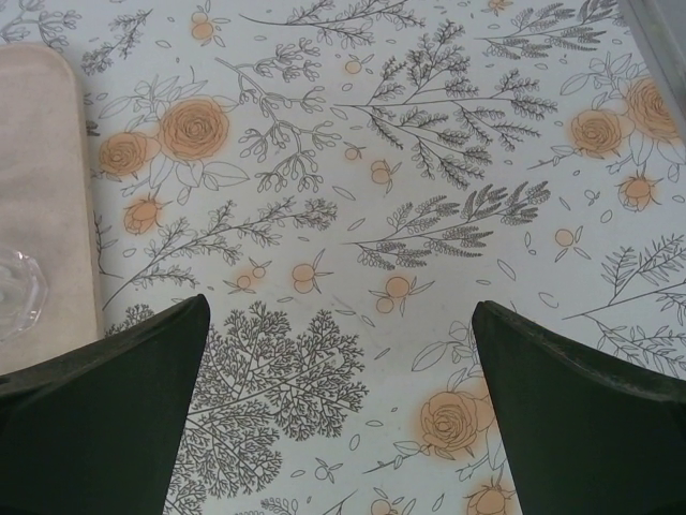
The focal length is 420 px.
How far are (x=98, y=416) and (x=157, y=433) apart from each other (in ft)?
0.10

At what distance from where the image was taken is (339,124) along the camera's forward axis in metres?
0.23

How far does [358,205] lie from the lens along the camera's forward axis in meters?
0.22

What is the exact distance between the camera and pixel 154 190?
0.23 metres

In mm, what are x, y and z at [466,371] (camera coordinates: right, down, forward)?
(58, 55, 201)

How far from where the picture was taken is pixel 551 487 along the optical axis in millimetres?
95

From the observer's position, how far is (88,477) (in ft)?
0.27

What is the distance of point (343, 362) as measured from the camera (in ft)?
0.67

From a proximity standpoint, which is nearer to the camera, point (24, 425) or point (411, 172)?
point (24, 425)

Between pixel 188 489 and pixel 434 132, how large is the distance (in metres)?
0.22

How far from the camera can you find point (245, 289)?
21.2 cm

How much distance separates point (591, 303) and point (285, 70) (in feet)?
0.68

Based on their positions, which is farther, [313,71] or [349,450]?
[313,71]

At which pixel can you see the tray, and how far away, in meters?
(42,205), 0.221 meters

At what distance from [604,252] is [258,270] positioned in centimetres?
17.6

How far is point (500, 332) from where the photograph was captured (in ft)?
0.41

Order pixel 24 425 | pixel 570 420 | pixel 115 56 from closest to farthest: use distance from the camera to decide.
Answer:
pixel 24 425 < pixel 570 420 < pixel 115 56

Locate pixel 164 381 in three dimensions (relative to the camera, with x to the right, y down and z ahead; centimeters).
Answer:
(-5.0, 3.4, 11.5)
